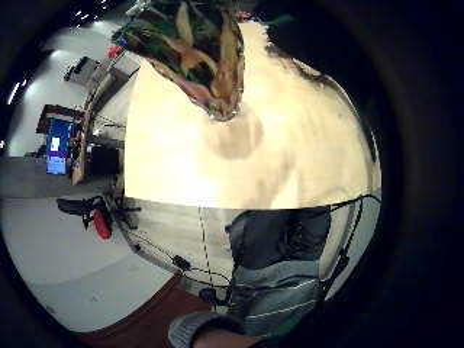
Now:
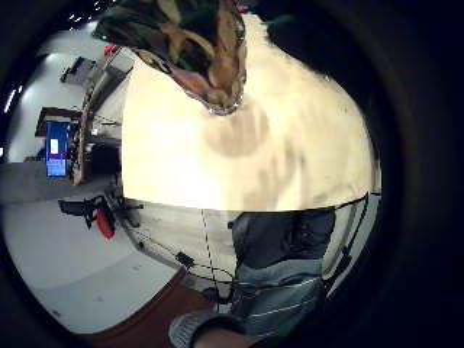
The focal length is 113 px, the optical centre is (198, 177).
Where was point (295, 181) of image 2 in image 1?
[290, 182]
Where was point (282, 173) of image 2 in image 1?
[278, 173]
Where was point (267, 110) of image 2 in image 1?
[264, 116]
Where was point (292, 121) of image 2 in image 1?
[286, 126]
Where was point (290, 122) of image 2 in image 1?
[284, 127]
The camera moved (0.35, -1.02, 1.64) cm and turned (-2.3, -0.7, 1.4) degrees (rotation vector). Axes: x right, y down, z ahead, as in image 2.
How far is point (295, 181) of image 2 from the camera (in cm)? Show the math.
Same point in image 1: (290, 182)
Lens distortion: too large to triangulate
Estimated depth ~ 15.9 cm
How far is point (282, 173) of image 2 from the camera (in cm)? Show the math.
Same point in image 1: (278, 173)
Lens distortion: too large to triangulate
Estimated depth ~ 16.9 cm
